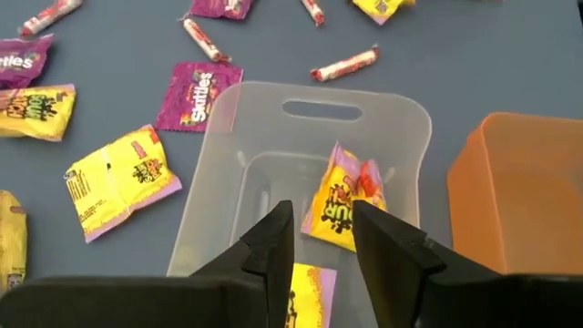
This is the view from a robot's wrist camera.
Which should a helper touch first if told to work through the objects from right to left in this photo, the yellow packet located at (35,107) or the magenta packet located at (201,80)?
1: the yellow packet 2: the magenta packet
2
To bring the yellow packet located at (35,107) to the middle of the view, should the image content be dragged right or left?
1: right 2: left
1
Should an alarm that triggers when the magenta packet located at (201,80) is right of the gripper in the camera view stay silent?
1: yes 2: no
1
